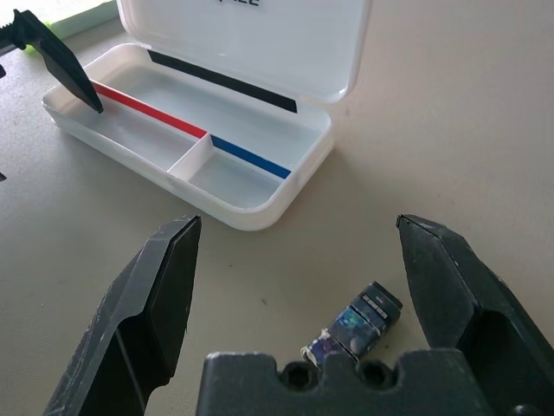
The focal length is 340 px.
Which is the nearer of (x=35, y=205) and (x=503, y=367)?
(x=503, y=367)

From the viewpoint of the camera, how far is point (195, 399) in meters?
0.13

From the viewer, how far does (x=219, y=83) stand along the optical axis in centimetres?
23.9

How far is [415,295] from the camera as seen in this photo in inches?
4.10

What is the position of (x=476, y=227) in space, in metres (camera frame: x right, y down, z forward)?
(0.099, 0.009, 0.163)

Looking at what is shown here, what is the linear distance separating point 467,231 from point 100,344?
16.0 cm

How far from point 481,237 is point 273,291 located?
101mm

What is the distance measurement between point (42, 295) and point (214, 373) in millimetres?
154

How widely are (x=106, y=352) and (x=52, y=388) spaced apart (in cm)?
10.8

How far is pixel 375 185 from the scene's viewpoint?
186 mm

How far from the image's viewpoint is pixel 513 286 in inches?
5.70

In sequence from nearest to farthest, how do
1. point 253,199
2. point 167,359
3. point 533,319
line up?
1. point 167,359
2. point 533,319
3. point 253,199

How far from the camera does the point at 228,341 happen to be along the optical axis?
0.15 metres

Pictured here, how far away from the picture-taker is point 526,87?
0.22m

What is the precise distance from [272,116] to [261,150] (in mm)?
33

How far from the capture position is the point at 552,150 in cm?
18.5

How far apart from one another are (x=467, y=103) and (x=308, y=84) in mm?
104

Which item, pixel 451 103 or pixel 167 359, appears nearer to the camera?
pixel 167 359

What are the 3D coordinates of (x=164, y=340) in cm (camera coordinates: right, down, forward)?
(-2.6, 3.2, 8.3)

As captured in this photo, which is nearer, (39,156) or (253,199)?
(253,199)

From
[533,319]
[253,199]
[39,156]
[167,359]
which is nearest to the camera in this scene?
[167,359]

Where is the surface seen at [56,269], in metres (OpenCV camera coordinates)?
(-0.113, 0.033, 0.179)

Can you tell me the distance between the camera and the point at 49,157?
23.3 cm
